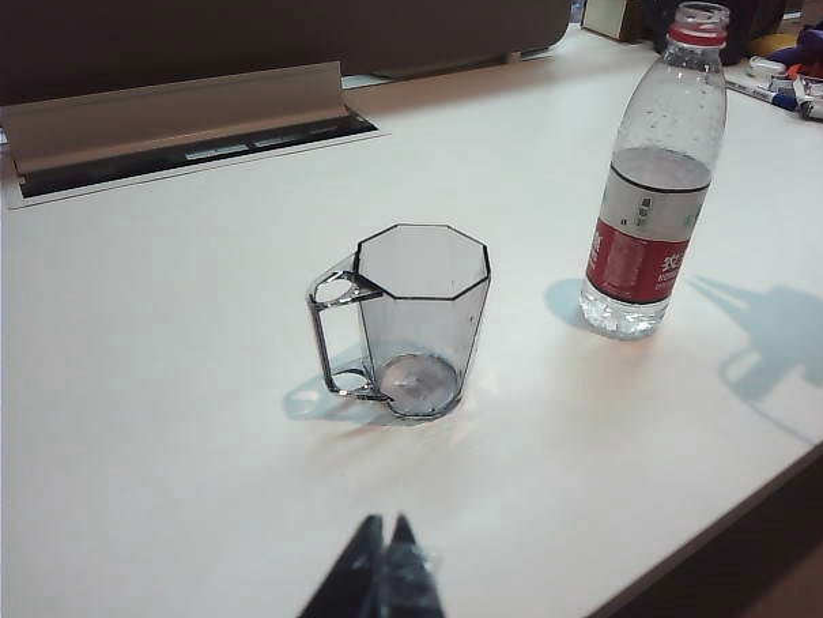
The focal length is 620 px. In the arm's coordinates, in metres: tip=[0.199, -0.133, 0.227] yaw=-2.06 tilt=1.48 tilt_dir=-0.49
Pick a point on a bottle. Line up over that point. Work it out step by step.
Bottle: at (652, 210)
Going straight down, the gripper lands: below the picture
Error right in the picture ≈ 0.140 m
Error up in the picture ≈ 0.305 m
Picture right, in the arm's axes = (cos(yaw), sin(yaw)) = (cos(-2.06), sin(-2.06)) = (-0.470, -0.883)
Picture up, in the arm's axes = (-sin(yaw), cos(yaw)) = (0.883, -0.470)
Move = error right × picture right + error up × picture up = 0.140 × (-0.470, -0.883) + 0.305 × (0.883, -0.470) = (0.204, -0.267) m
Goal = tip + move = (0.199, -0.133) + (0.204, -0.267) = (0.403, -0.400) m
Distance to move = √(0.204² + (-0.267)²) = 0.336 m
Lined up before moving (within 0.02 m)? 0.336 ≥ 0.02, so no
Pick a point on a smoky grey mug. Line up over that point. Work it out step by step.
Smoky grey mug: at (419, 306)
Going straight down, the gripper lands: below the picture
Error right in the picture ≈ -0.005 m
Error up in the picture ≈ 0.214 m
Picture right, in the arm's axes = (cos(yaw), sin(yaw)) = (cos(-2.06), sin(-2.06)) = (-0.470, -0.883)
Picture up, in the arm's axes = (-sin(yaw), cos(yaw)) = (0.883, -0.470)
Move = error right × picture right + error up × picture up = -0.005 × (-0.470, -0.883) + 0.214 × (0.883, -0.470) = (0.191, -0.096) m
Goal = tip + move = (0.199, -0.133) + (0.191, -0.096) = (0.390, -0.229) m
Distance to move = √(0.191² + (-0.096)²) = 0.214 m
Lined up before moving (within 0.02 m)? 0.214 ≥ 0.02, so no
